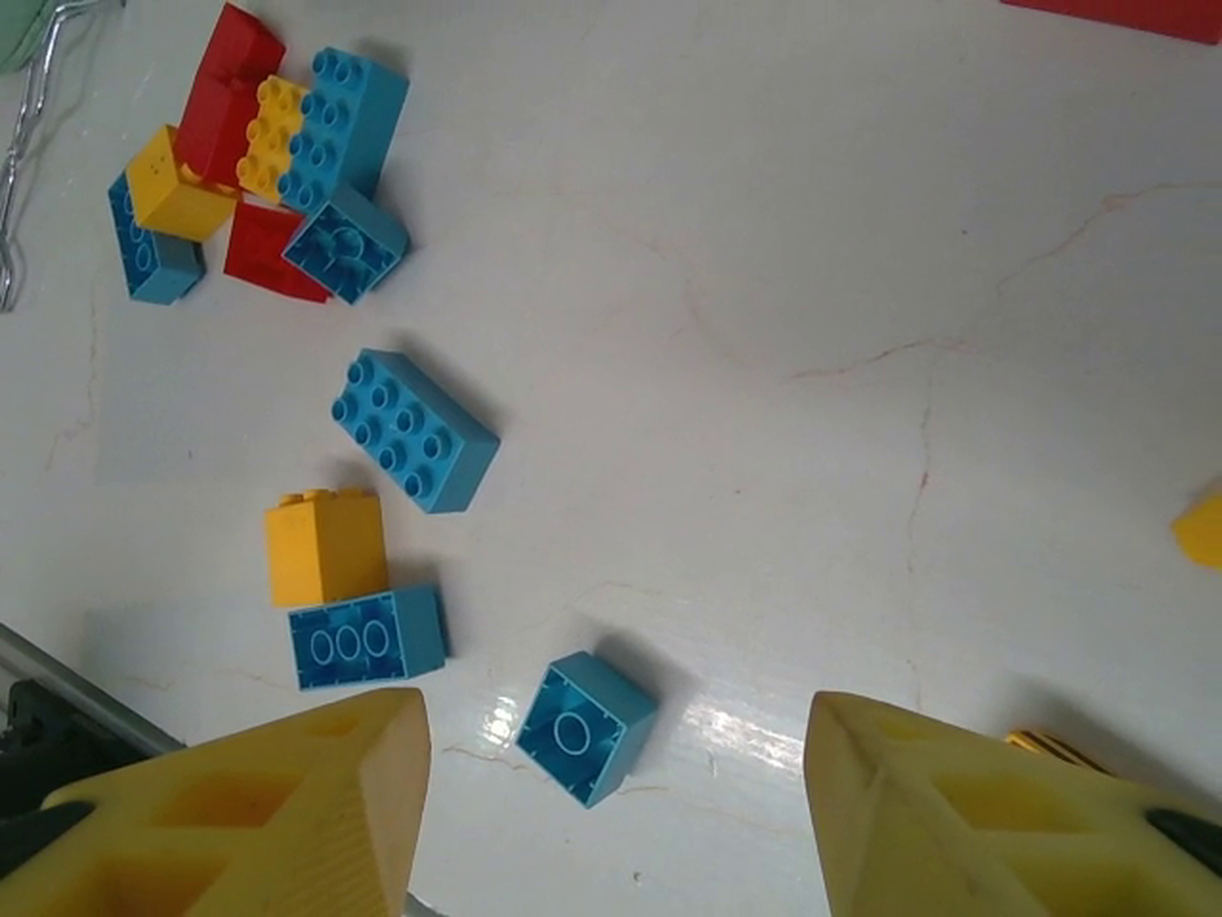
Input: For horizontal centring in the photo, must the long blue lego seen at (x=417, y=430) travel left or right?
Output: right
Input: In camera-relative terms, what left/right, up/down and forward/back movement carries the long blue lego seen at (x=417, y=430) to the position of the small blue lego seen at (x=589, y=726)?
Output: right by 6.1 cm, down by 8.9 cm and back by 4.0 cm
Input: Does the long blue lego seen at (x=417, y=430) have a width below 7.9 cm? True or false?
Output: true
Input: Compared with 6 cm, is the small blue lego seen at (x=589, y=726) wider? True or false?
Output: false
